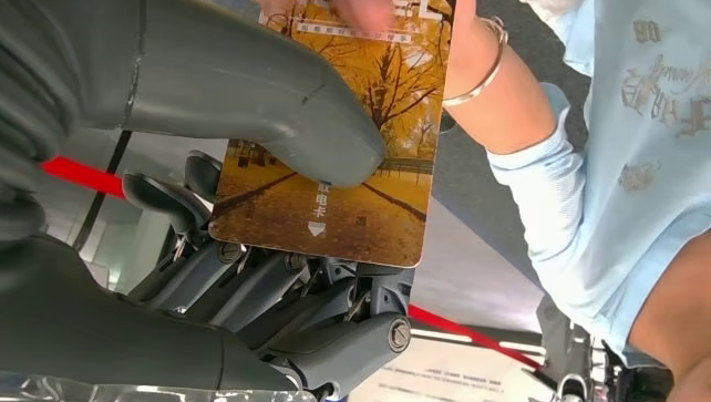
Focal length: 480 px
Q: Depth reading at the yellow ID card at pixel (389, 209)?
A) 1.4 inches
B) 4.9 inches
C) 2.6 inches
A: B
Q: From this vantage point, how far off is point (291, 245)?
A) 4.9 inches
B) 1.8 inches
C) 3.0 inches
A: A
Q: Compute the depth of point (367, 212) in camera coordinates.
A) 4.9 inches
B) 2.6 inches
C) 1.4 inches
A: A
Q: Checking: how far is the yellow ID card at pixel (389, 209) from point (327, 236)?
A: 0.7 inches
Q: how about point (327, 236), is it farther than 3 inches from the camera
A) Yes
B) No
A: A
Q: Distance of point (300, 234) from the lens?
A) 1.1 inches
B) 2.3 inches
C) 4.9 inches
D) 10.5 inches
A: C
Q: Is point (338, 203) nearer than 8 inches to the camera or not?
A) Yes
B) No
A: A
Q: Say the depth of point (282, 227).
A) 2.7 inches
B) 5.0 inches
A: B
